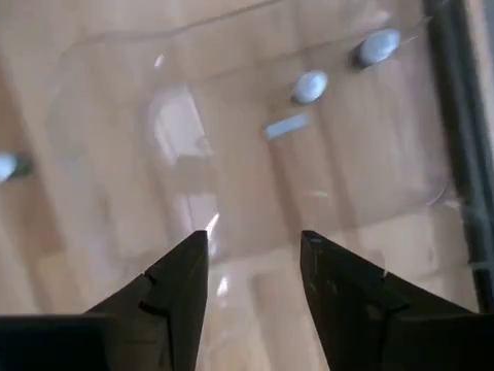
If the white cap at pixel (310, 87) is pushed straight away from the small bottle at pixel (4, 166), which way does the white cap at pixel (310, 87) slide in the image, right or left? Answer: right
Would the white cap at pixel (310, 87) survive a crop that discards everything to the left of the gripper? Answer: yes
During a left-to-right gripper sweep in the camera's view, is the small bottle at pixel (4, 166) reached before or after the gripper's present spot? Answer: before
